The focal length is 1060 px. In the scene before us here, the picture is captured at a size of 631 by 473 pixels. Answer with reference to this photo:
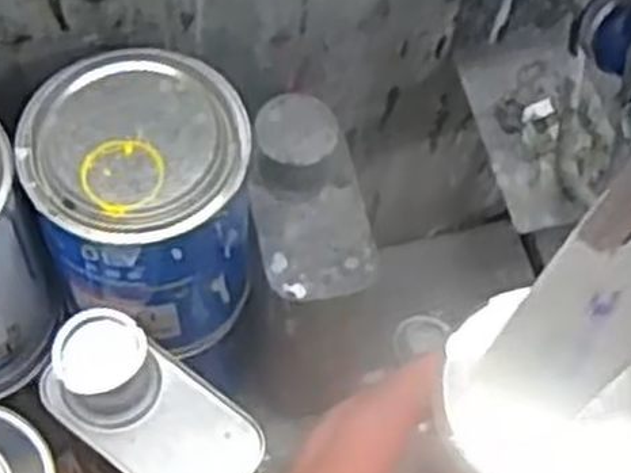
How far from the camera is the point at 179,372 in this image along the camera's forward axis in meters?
0.534

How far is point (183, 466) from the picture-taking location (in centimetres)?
50.9

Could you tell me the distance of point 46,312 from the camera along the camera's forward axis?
1.838 ft

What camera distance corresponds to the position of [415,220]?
740 mm

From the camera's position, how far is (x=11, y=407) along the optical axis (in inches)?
22.84

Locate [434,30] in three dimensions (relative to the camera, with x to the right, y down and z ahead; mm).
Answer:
(66, -113, 601)

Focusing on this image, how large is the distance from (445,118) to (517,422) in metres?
0.423

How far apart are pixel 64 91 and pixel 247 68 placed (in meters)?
0.111

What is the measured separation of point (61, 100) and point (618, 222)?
32.9cm

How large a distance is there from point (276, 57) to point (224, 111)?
0.089 metres

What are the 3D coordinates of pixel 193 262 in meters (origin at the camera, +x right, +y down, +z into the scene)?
(-0.062, 0.013, 0.536)

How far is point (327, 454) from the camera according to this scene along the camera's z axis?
32.2 cm

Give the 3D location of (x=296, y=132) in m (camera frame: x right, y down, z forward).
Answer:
(-0.010, -0.055, 0.569)

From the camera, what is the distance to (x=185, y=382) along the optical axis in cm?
53.1

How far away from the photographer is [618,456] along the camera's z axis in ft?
0.966

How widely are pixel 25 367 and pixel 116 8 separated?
0.668 ft

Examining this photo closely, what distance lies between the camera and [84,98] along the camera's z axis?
1.670ft
